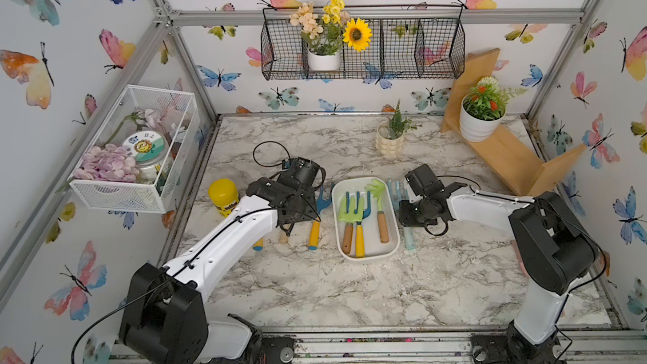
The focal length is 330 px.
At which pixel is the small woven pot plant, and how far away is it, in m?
(390, 134), 1.044 m
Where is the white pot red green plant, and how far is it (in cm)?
(481, 114), 96.7 cm
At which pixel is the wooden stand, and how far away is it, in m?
(510, 156), 1.033 m
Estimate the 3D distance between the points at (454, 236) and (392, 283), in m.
0.22
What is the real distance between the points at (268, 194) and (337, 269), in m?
0.40
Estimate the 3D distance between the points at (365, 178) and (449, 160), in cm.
30.9
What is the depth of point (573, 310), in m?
0.82
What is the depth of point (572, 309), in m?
0.82
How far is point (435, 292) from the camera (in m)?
0.84
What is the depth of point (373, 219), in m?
0.97
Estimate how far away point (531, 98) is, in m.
1.21
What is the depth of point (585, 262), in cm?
50.1
